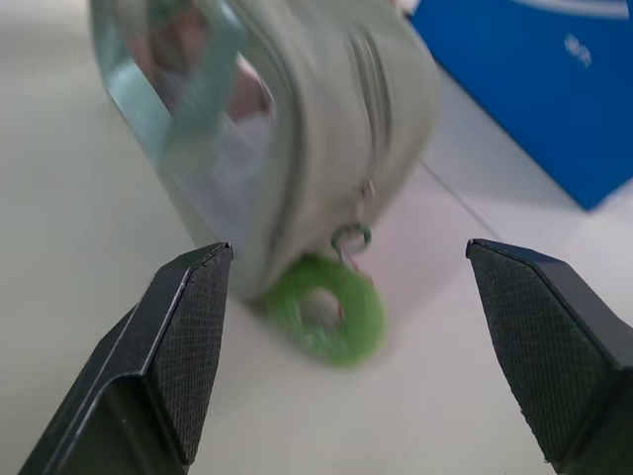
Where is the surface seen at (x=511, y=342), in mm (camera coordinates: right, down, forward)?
(42, 22, 81)

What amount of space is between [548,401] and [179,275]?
71mm

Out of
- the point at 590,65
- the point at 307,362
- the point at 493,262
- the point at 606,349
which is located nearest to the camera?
the point at 606,349

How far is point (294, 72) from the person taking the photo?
131mm

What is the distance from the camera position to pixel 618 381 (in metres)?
0.057

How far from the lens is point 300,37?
0.133 meters

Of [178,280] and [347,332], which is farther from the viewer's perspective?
[347,332]

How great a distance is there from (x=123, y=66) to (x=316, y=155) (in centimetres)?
15.2

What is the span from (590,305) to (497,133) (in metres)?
0.400

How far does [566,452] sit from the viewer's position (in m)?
0.065

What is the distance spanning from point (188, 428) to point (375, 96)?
12.9 cm

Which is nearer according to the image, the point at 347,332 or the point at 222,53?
the point at 222,53

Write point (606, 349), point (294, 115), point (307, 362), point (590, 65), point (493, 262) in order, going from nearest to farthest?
point (606, 349), point (493, 262), point (294, 115), point (307, 362), point (590, 65)

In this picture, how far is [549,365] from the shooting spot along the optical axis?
0.225ft

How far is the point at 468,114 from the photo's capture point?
0.424 m

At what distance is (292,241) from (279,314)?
5.6 cm

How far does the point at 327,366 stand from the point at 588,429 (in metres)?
0.146

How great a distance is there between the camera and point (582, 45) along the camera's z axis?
32.0 centimetres

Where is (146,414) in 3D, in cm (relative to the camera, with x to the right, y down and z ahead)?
(-2.5, 2.7, 5.9)

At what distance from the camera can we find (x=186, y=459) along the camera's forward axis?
67 millimetres

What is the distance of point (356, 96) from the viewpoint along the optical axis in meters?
0.146

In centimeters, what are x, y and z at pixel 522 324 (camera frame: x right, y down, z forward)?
(4.2, 1.7, 7.7)

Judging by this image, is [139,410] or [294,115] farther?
[294,115]
